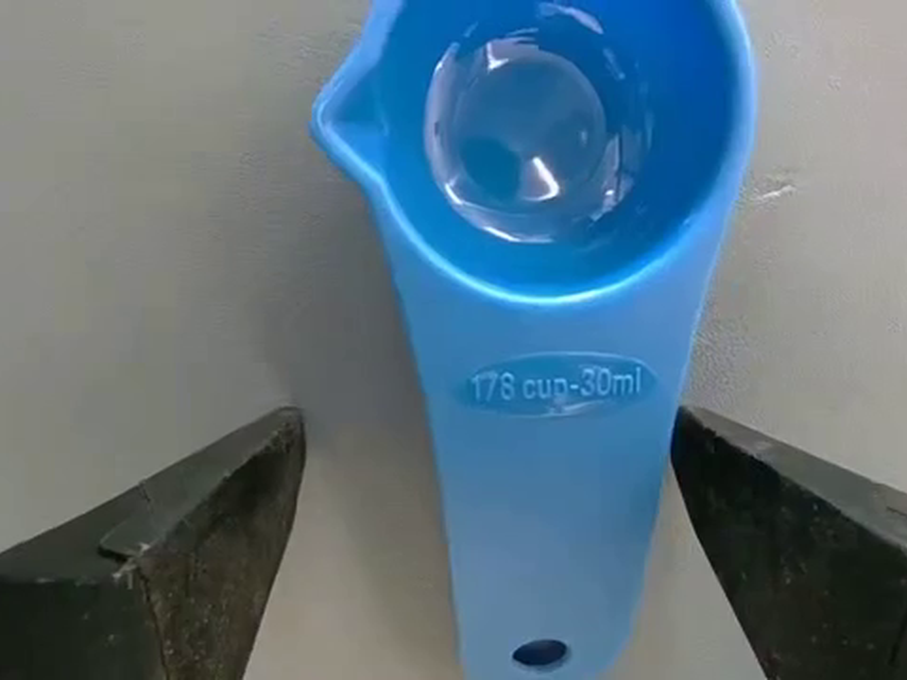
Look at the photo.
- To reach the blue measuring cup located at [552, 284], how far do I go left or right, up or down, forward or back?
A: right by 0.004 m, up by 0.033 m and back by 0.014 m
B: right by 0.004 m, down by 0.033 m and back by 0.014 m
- A
